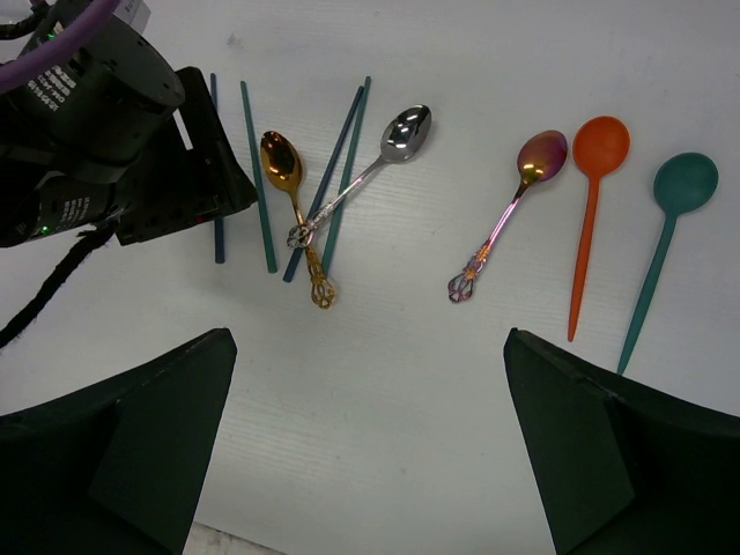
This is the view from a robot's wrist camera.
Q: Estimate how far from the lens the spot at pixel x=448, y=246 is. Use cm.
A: 37.6cm
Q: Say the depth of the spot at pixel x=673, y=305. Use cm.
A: 33.9cm
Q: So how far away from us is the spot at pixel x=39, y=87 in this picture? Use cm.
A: 17.1cm
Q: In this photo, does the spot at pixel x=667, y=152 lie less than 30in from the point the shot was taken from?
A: yes
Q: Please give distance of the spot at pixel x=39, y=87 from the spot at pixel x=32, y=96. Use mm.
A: 5mm
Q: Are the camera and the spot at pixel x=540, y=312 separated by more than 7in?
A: yes
